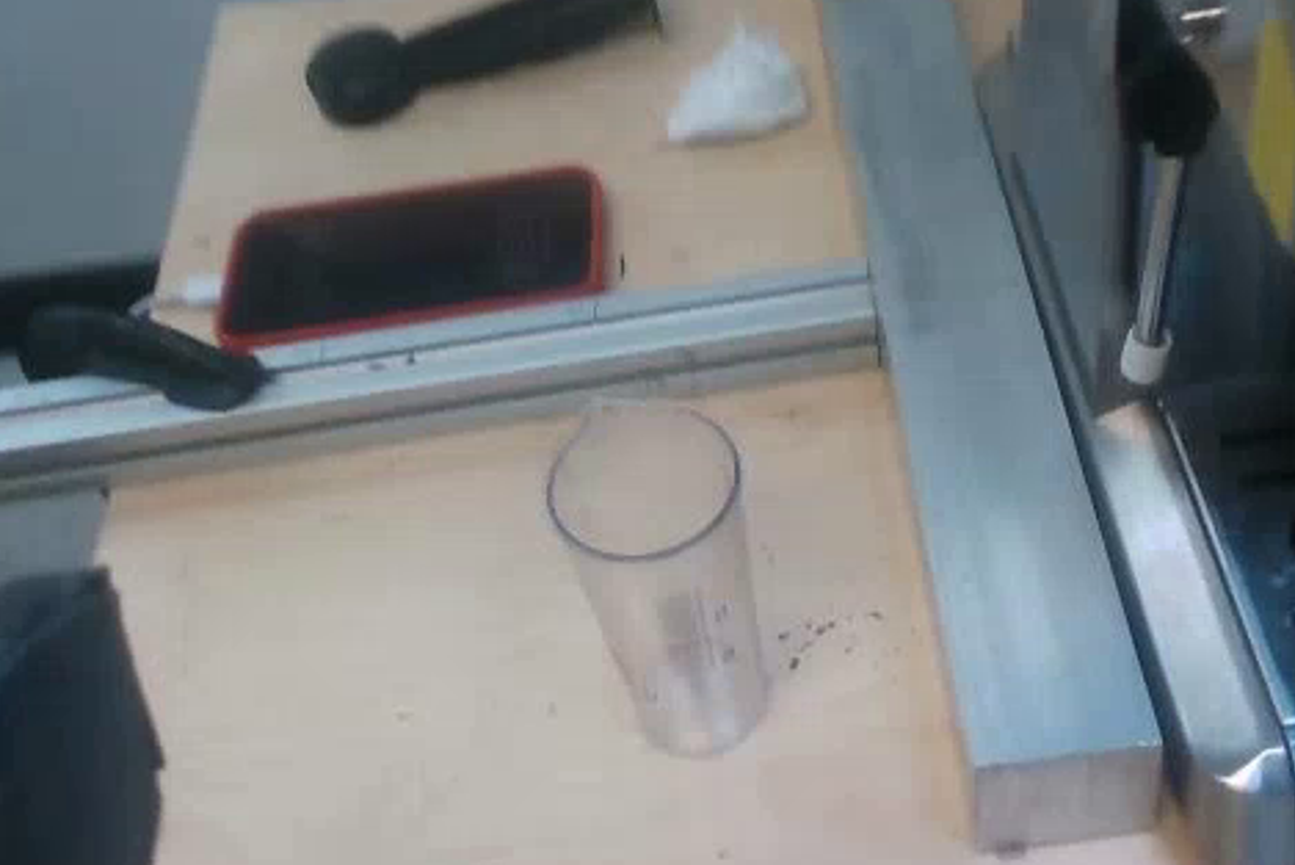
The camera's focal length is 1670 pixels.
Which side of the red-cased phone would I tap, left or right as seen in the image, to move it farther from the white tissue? right
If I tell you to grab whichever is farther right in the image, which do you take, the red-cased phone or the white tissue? the white tissue
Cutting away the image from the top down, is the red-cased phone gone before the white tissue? no
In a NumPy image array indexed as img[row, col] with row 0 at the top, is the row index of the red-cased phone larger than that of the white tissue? yes
